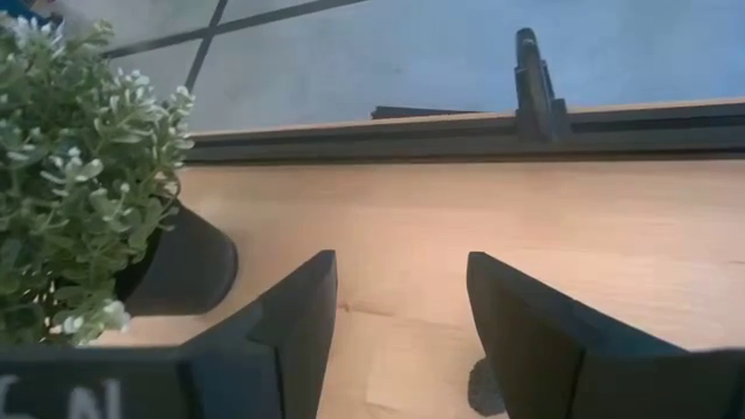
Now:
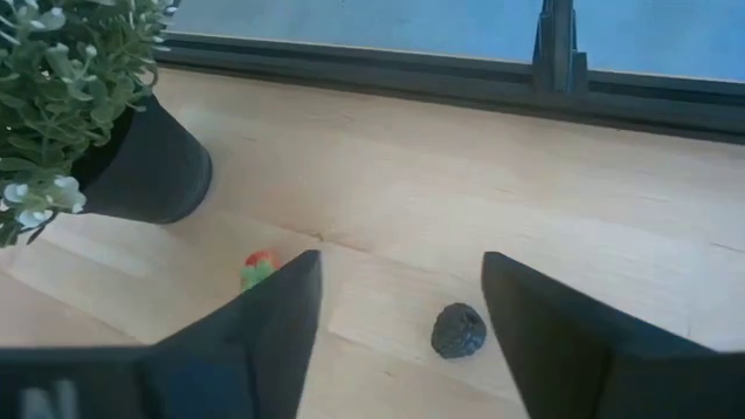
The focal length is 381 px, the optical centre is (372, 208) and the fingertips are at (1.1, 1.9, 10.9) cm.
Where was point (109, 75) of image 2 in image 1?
[140, 201]
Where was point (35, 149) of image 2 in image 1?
[84, 276]
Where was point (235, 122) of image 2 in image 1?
[253, 207]
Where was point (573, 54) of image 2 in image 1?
[551, 102]
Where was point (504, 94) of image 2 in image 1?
[495, 147]
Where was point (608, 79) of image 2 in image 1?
[590, 118]
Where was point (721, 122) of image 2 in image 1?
[709, 143]
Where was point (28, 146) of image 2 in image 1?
[79, 276]
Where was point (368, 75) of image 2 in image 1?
[368, 147]
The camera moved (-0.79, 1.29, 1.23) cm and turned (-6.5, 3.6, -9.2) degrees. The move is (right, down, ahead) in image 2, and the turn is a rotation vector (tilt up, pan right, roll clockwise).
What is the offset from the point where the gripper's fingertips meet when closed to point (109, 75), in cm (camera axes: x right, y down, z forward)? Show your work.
In image 1: (140, 201)
Lens distortion: small
Without the rotation = (140, 201) rotated by (6.5, -3.6, 9.2) degrees = (110, 115)
Parallax in y = 115 - 75 = 40 px
Pixels from centre = 115 - 208 = -93 px
Depth = (focal length × move down - pixels from centre × move ahead) / parallax = (381 × 1.29 - (-93) × 1.23) / 40 = (491.49 - (-114.39)) / 40 = 605.88 / 40 = 15.1 cm
Right of the camera ≈ -10.6 cm
Down from the camera ≈ -5.3 cm
Offset = (right, down, depth) - fingertips = (-10.6, -5.3, 15.1) - (1.1, 1.9, 10.9) = (-11.7, -7.2, 4.2) cm
Would closing now pinch that exact spot? no
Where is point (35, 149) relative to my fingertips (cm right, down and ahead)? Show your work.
In image 1: (84, 276)
Lens distortion: small
Without the rotation = (84, 276) rotated by (6.5, -3.6, 9.2) degrees = (43, 184)
Parallax in y = 184 - 149 = 35 px
Pixels from centre = 184 - 208 = -24 px
Depth = (focal length × move down - pixels from centre × move ahead) / parallax = (381 × 1.29 - (-24) × 1.23) / 35 = (491.49 - (-29.52)) / 35 = 521.01 / 35 = 14.9 cm
Right of the camera = (x - centre x) × depth / focal length = (35 - 372) × 14.9 / 381 = -13.2 cm
Down from the camera = (y - centre y) × depth / focal length = (149 - 208) × 14.9 / 381 = -2.3 cm
Offset = (right, down, depth) - fingertips = (-13.2, -2.3, 14.9) - (1.1, 1.9, 10.9) = (-14.3, -4.2, 4.0) cm
Would closing now pinch that exact spot? no
